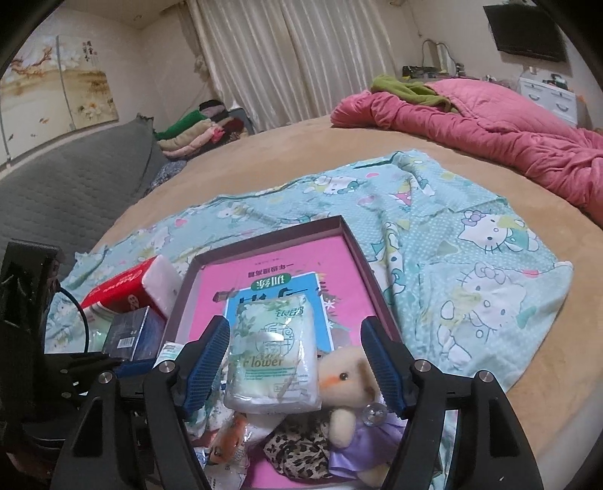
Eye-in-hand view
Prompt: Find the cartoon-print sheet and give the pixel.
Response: (471, 268)

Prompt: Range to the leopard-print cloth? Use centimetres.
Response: It's about 11.4 centimeters away.

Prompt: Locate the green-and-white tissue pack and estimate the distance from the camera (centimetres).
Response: (273, 352), 12.8 centimeters

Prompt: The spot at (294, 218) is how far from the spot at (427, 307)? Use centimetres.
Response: Close to 27.7 centimeters.

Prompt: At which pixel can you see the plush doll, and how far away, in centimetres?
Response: (349, 396), 11.2 centimeters

